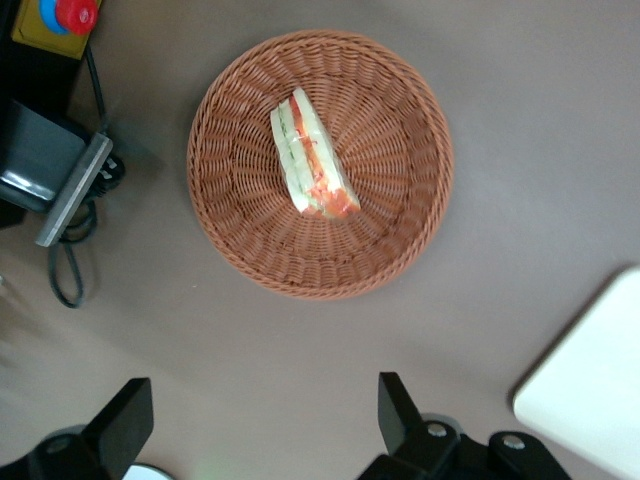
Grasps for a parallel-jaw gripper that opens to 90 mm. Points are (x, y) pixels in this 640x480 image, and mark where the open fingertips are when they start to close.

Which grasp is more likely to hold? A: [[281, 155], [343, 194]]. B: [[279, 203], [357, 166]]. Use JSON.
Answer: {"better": "B", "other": "slips"}

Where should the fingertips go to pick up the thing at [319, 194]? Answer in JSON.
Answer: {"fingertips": [[277, 195], [350, 151]]}

